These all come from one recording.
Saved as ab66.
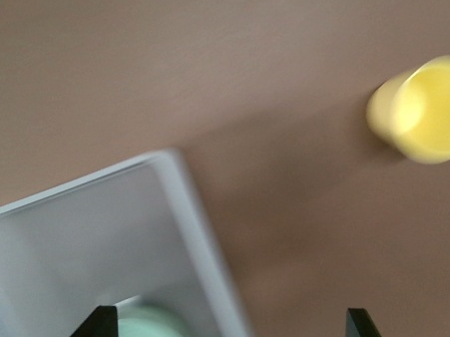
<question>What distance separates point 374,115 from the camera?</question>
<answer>357 mm.</answer>
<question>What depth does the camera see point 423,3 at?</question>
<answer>347 mm.</answer>
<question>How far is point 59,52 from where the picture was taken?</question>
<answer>361 mm.</answer>
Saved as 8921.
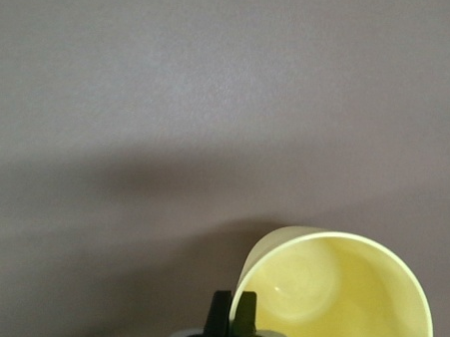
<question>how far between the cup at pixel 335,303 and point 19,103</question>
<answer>208 mm.</answer>
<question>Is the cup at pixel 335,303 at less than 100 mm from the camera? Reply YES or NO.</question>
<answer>NO.</answer>
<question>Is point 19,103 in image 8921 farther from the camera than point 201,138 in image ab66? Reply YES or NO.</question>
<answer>NO.</answer>
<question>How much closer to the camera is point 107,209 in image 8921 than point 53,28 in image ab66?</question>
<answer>133 mm.</answer>
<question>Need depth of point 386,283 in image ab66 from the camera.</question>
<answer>404 mm.</answer>
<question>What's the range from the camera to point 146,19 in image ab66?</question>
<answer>355 mm.</answer>
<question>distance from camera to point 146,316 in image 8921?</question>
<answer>236 mm.</answer>
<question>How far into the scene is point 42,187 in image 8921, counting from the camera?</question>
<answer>218 mm.</answer>
